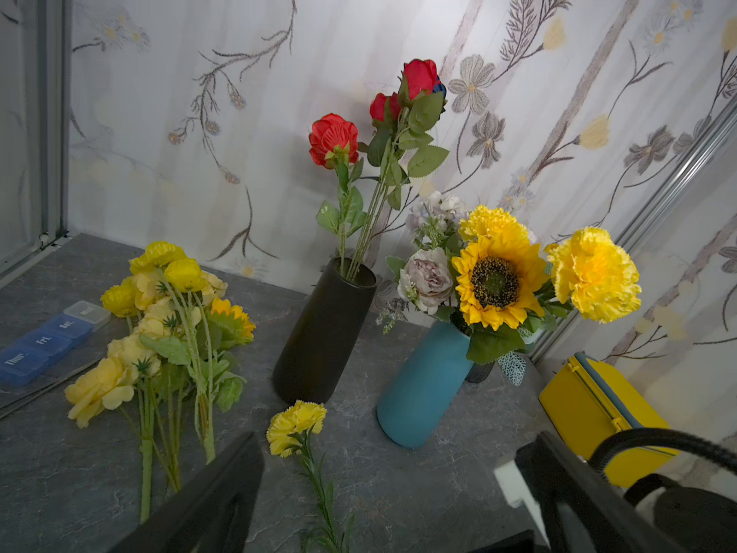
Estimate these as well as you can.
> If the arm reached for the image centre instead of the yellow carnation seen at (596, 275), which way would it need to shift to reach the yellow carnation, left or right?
Right
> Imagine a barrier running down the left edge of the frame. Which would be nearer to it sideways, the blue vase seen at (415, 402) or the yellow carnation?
The blue vase
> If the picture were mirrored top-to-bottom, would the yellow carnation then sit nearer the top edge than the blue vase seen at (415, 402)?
No
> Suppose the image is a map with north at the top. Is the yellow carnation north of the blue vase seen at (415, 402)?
Yes
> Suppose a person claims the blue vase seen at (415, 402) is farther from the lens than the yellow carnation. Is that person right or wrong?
Right
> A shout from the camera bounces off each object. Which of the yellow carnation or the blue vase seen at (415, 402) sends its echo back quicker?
The yellow carnation
